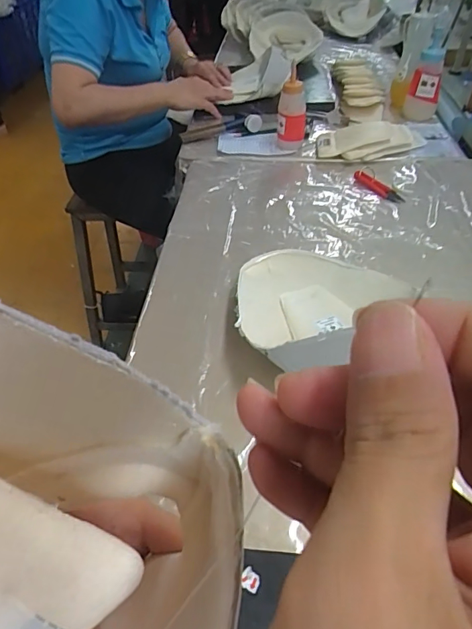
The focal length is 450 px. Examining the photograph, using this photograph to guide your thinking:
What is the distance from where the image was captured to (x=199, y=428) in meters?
0.136

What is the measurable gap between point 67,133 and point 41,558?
1.079m

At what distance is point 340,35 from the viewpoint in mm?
1410

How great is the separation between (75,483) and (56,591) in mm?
39

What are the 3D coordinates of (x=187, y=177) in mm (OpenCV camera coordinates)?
(-87, -246, 804)

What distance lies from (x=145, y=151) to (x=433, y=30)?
0.657 m

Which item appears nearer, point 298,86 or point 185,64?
point 298,86

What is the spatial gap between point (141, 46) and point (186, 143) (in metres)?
0.237

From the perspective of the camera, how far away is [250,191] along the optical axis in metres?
0.749

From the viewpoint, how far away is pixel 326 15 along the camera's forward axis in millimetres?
1510

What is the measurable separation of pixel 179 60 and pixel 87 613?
3.981ft

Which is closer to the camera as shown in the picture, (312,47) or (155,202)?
(155,202)

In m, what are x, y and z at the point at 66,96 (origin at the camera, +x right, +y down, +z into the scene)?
(-0.298, -0.383, 0.789)

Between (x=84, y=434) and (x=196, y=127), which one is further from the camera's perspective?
(x=196, y=127)

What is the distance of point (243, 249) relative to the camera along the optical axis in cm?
62.5

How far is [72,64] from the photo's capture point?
803 millimetres

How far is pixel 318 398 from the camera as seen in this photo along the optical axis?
0.110 meters

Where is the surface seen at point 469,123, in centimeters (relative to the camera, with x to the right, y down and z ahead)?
(43.7, -35.7, 83.9)

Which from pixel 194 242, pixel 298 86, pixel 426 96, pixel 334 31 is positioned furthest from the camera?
pixel 334 31

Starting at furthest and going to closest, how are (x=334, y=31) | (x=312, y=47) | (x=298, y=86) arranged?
(x=334, y=31) > (x=312, y=47) > (x=298, y=86)

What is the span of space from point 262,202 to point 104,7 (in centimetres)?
51.2

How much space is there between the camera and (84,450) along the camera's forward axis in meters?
0.161

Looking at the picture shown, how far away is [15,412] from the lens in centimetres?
13.9
